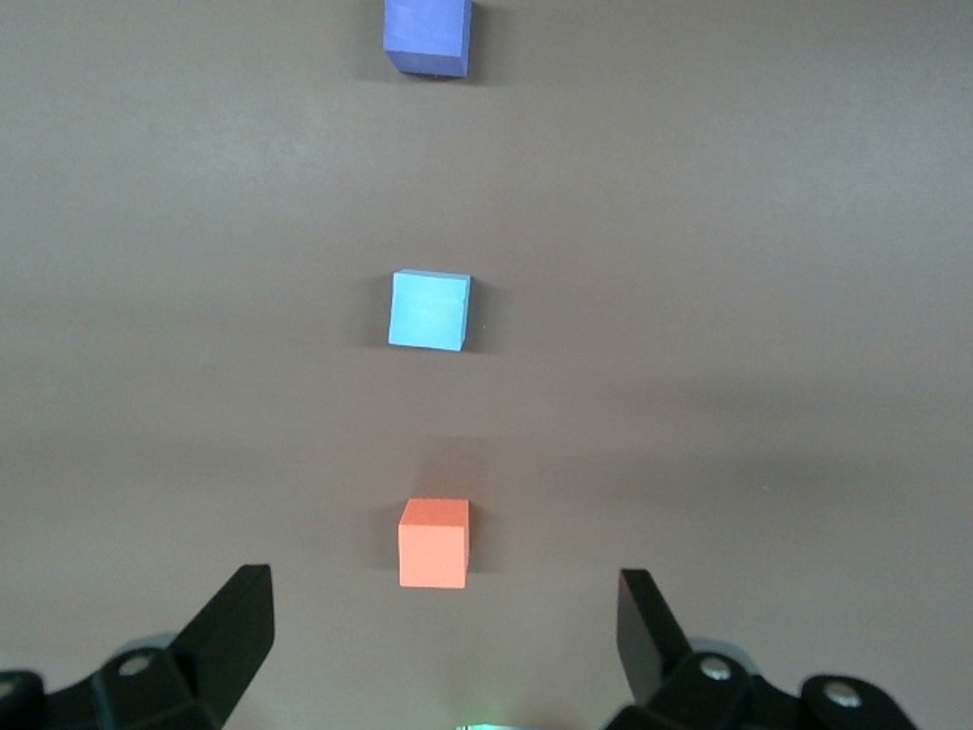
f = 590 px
I'm about to grab the blue block at (429, 309). How wide is it? Answer in a sentence.
Width-wise, the blue block at (429, 309) comes in at 64 mm.

Can I get the width of the orange block at (434, 542)? Answer in a sentence.
Edge to edge, the orange block at (434, 542) spans 64 mm.

How do the purple block at (427, 34) and the orange block at (434, 542) compare, which is closer to the camera? Answer in a sentence.
Comparing the purple block at (427, 34) and the orange block at (434, 542), the smaller distance from the camera belongs to the purple block.

Work out how far the orange block at (434, 542) is from the blue block at (429, 309). Reply in plain English.
Straight-line distance, the orange block at (434, 542) to the blue block at (429, 309): 213 mm.

